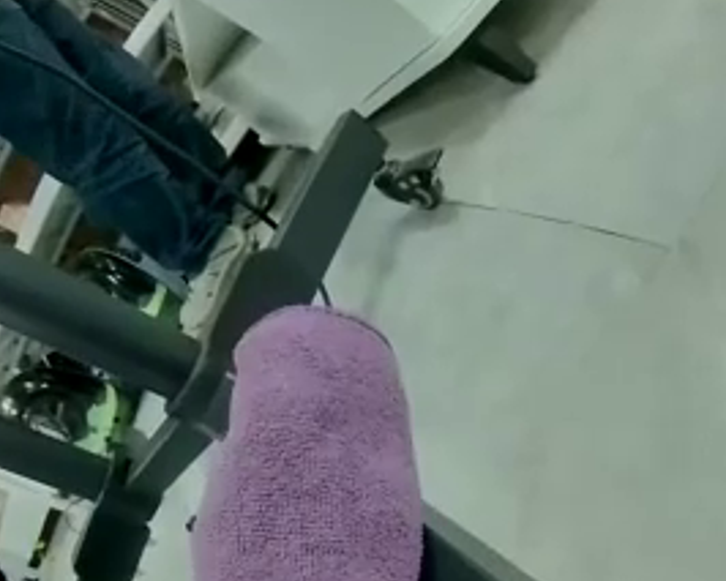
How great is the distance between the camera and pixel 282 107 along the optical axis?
91.7cm

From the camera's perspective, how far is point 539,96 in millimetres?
415

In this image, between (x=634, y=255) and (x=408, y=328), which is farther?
(x=408, y=328)

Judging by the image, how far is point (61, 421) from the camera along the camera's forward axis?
3.276ft

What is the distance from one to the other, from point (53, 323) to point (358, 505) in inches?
9.45

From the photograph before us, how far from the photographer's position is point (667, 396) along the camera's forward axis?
0.171m

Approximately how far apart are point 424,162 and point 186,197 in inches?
25.43

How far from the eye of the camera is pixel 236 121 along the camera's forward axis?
142.2 cm

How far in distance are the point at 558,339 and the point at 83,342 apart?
11.52 inches

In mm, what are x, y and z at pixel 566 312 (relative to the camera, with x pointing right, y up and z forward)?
(121, -7, 245)

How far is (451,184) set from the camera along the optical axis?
0.437m

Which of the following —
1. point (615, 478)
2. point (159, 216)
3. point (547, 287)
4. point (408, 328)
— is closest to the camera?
point (615, 478)

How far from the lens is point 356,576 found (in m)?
0.075

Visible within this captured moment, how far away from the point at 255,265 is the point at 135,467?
22.9 cm

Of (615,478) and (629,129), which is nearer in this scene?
(615,478)

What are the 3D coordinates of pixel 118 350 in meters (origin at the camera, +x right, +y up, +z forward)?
(-0.160, -0.031, 0.245)

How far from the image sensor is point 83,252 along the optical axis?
1.147 metres

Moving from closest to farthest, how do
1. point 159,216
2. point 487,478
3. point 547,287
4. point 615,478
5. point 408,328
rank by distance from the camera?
point 615,478
point 487,478
point 547,287
point 408,328
point 159,216

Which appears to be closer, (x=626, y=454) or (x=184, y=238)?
(x=626, y=454)

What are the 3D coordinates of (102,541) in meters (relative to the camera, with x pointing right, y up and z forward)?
(-0.268, -0.240, 0.312)

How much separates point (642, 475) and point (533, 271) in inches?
6.16

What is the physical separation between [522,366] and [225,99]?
1.153 meters

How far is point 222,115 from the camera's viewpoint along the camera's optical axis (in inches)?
59.90
